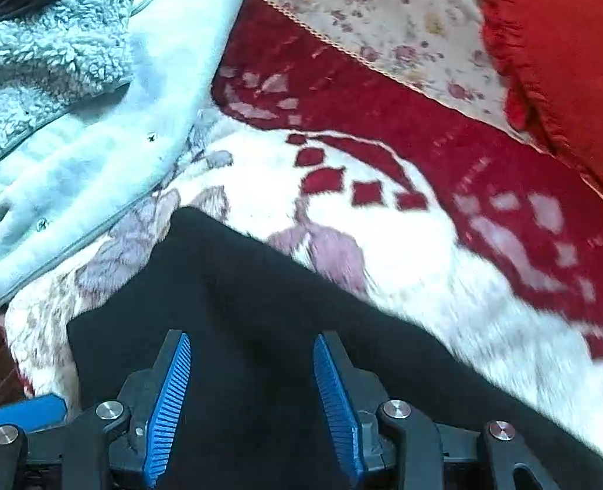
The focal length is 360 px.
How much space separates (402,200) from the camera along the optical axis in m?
0.220

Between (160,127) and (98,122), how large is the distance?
5.9 centimetres

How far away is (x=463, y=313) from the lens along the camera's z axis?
6.54 inches

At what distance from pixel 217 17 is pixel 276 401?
338 millimetres

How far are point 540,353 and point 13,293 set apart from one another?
0.385 m

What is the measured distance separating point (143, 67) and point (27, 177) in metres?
0.143

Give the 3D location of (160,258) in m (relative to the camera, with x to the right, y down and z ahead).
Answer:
(-0.081, 0.008, 0.196)

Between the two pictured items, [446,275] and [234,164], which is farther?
[234,164]

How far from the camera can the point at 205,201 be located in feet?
0.802

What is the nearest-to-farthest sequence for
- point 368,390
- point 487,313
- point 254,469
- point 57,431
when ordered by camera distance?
point 57,431 → point 368,390 → point 254,469 → point 487,313

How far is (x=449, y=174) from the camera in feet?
0.744

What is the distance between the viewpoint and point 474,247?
18.6 cm

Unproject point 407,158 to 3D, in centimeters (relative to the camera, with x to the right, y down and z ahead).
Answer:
(7.6, -6.0, 24.3)

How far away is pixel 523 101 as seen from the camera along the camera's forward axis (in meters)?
0.283

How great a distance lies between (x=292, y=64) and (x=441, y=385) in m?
0.317

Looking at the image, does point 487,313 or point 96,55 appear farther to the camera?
point 96,55

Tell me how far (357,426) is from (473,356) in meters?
0.107

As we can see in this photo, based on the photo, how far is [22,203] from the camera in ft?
0.751

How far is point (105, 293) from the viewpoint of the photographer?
0.221 m

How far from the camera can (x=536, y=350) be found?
0.492 feet

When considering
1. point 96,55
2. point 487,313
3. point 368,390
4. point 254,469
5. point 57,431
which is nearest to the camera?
point 57,431

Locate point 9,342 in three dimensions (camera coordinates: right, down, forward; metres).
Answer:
(-0.261, 0.091, 0.239)

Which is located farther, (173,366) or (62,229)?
(62,229)
